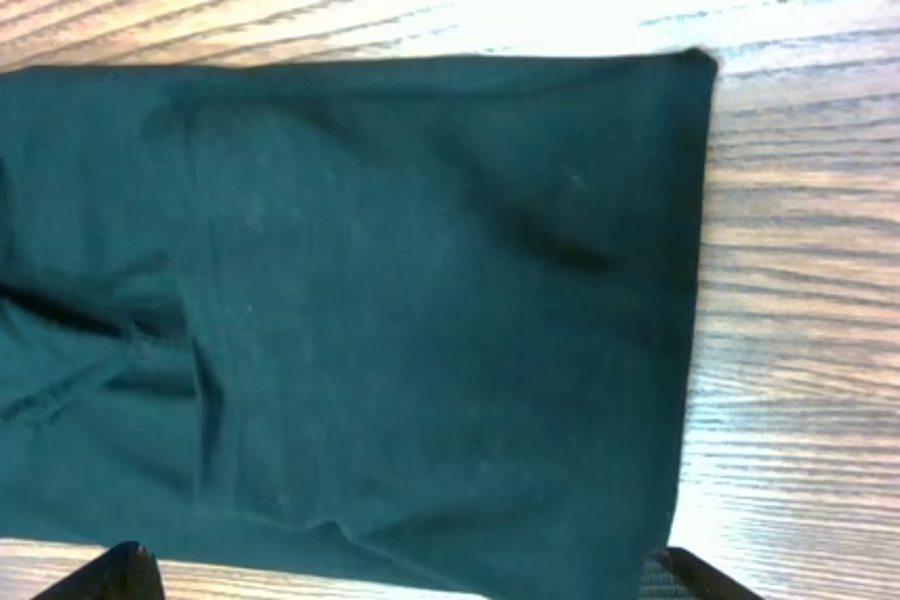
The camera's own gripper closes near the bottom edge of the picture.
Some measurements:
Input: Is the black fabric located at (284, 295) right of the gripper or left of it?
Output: Left, judging by the image.
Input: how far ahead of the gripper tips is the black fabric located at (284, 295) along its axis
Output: Looks like 0.160 metres.
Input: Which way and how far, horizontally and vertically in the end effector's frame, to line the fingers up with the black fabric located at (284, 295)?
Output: The gripper should go 0.042 metres to the left and 0.021 metres down.
